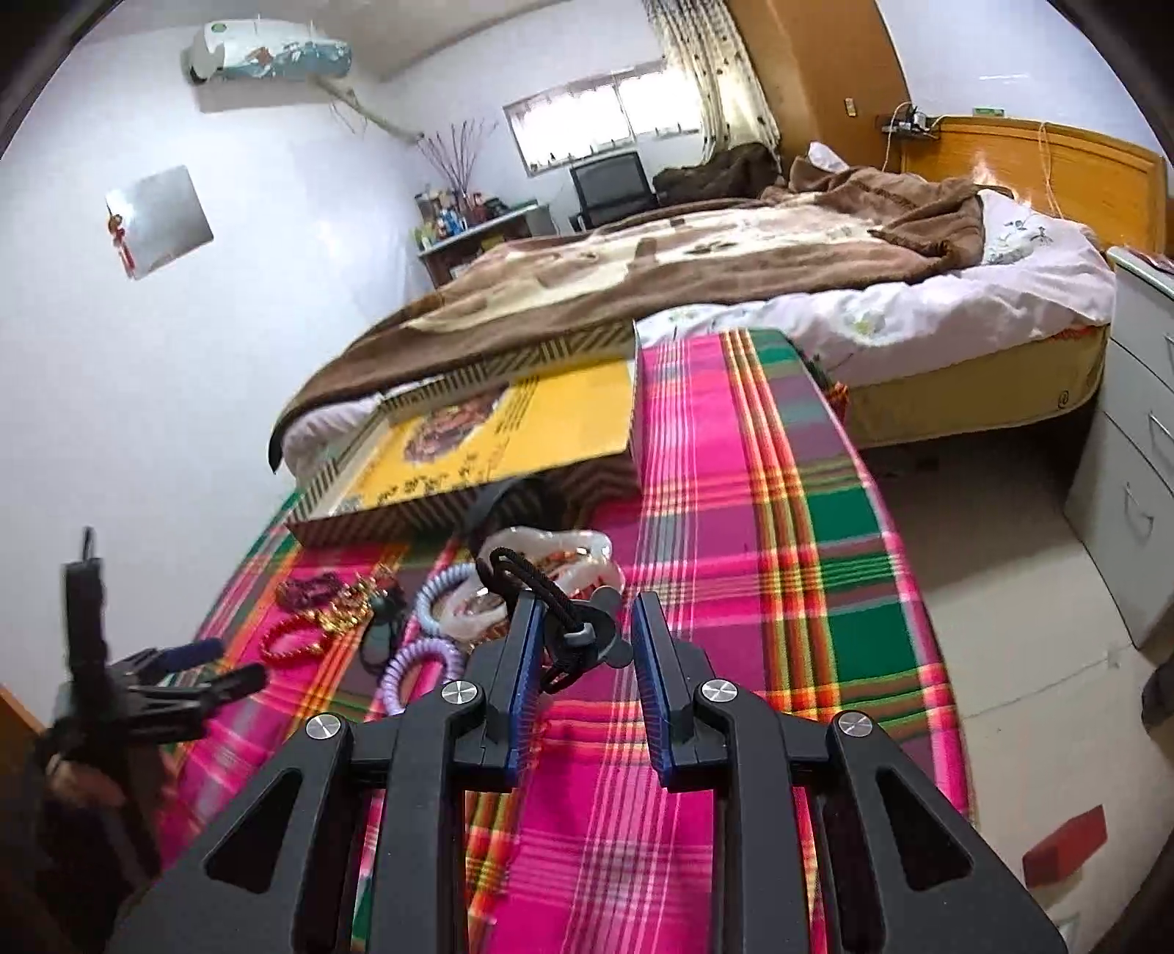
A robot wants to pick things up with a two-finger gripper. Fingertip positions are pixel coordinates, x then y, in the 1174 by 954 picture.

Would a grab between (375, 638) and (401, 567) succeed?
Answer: Yes

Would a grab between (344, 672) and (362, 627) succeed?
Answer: No

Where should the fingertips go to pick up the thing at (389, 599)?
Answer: [[376, 626], [402, 577]]

